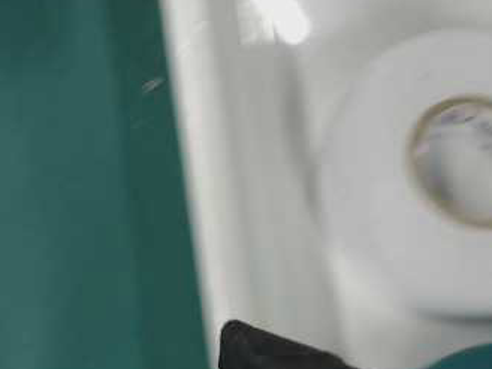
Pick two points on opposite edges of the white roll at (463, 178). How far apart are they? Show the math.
Physical size ≈ 7.7 cm
Edges: (463, 30), (463, 315)
Apparent size = 315 - 30 = 285 px
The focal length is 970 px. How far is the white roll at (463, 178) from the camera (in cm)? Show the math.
Depth = focal length × physical size / apparent size = 970 × 7.7 / 285 = 26.2 cm
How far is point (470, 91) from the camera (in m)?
0.257
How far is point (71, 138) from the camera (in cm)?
26.5
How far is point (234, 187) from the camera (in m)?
0.215
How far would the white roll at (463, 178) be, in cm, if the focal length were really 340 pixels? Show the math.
Depth = focal length × physical size / apparent size = 340 × 7.7 / 285 = 9.2 cm
